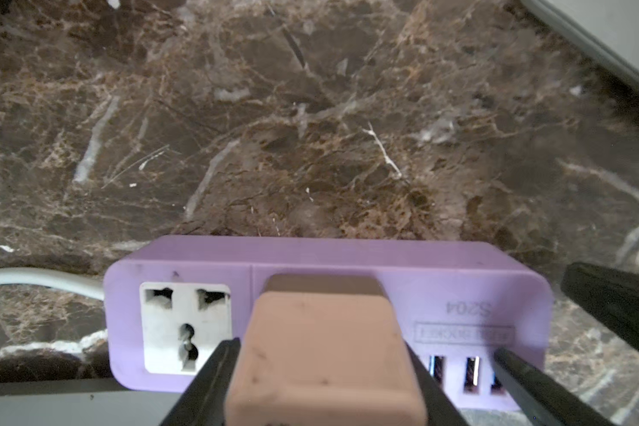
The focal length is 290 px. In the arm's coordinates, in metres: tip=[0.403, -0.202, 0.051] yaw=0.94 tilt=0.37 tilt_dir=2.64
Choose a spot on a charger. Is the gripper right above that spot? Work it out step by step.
Charger: at (324, 377)
Where the gripper would land: (314, 299)
Error right in the picture ≈ 0.004 m
Error up in the picture ≈ 0.018 m, ignoring height (the point only appears below the landing spot because of the viewpoint)
Picture right, in the arm's axes = (cos(yaw), sin(yaw)) = (cos(0.94), sin(0.94)) = (0.590, 0.808)
Picture up, in the arm's axes = (-sin(yaw), cos(yaw)) = (-0.808, 0.590)
Move = error right × picture right + error up × picture up = 0.004 × (0.590, 0.808) + 0.018 × (-0.808, 0.590) = (-0.012, 0.014) m
Target = tip + move = (0.403, -0.202) + (-0.012, 0.014) = (0.391, -0.188) m
Distance to move = √((-0.012)² + 0.014²) = 0.018 m
Lined up (within 0.02 m)? 0.018 < 0.02, so yes
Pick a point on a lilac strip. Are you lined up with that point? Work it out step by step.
Lilac strip: at (460, 274)
Where the gripper would land: (314, 299)
Error right in the picture ≈ 0.050 m
Error up in the picture ≈ 0.024 m
Picture right, in the arm's axes = (cos(yaw), sin(yaw)) = (cos(0.94), sin(0.94)) = (0.590, 0.808)
Picture up, in the arm's axes = (-sin(yaw), cos(yaw)) = (-0.808, 0.590)
Move = error right × picture right + error up × picture up = 0.050 × (0.590, 0.808) + 0.024 × (-0.808, 0.590) = (0.010, 0.055) m
Target = tip + move = (0.403, -0.202) + (0.010, 0.055) = (0.413, -0.147) m
Distance to move = √(0.010² + 0.055²) = 0.056 m
Lined up (within 0.02 m)? 0.056 ≥ 0.02, so no
